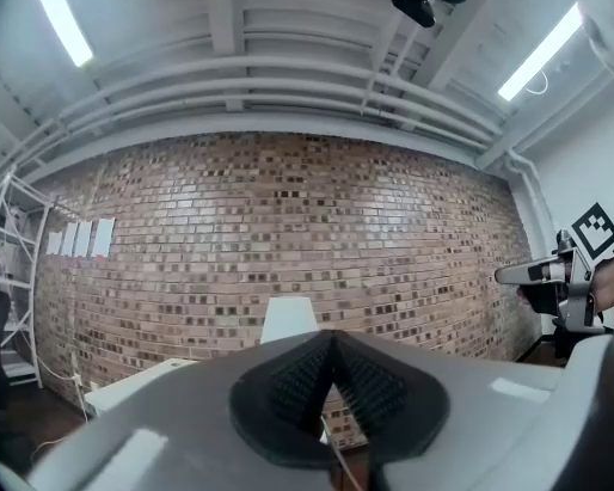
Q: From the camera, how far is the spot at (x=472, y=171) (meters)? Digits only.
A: 1.529
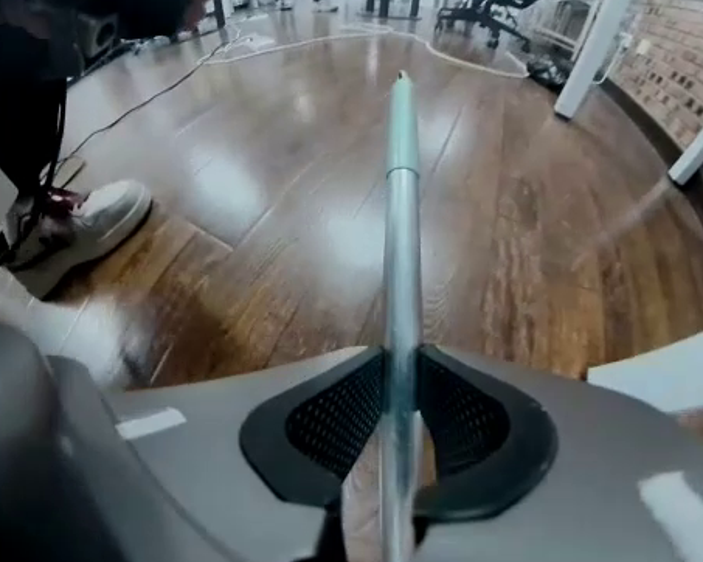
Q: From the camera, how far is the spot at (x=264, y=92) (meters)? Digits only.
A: 0.442
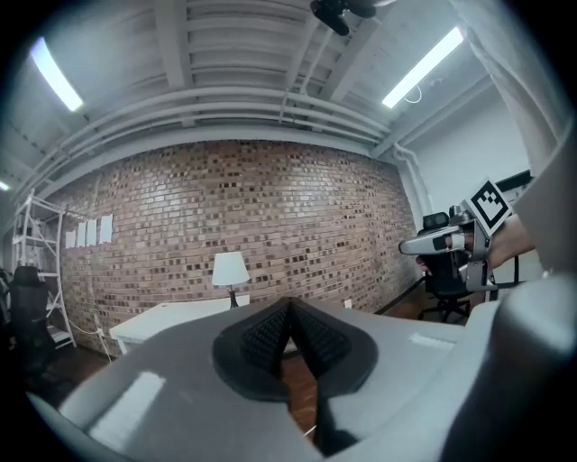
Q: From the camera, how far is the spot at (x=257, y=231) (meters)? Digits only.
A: 1.214
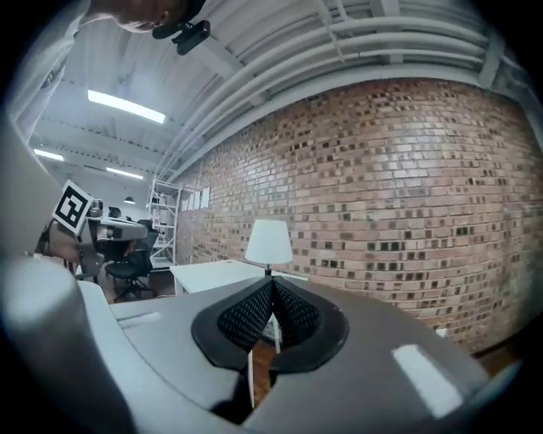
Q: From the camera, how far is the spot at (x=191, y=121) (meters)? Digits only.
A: 1.446
